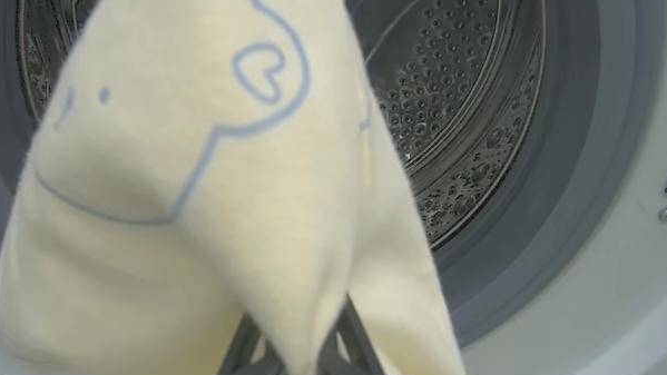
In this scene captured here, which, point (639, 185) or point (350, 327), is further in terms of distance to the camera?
point (639, 185)

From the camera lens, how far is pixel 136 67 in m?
0.096

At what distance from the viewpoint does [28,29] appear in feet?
0.768

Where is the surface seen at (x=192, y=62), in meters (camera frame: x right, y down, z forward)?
(-0.024, -0.021, 0.094)

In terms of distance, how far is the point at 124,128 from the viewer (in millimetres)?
96

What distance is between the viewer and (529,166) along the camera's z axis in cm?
28.5

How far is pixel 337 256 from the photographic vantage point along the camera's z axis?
100 millimetres

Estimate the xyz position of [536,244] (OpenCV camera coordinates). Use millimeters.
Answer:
(104, 30, 288)

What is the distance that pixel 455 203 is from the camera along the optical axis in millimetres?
309

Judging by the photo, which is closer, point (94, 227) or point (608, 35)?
point (94, 227)

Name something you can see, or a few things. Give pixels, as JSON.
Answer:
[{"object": "drum", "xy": [479, 30]}]

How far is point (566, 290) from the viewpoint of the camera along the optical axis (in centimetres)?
30.6

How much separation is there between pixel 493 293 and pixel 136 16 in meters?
0.254

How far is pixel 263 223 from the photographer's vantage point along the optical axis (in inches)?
3.63

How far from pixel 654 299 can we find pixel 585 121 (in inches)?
4.71

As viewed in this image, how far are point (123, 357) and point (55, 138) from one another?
0.051 metres

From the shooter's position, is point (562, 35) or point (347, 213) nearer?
point (347, 213)
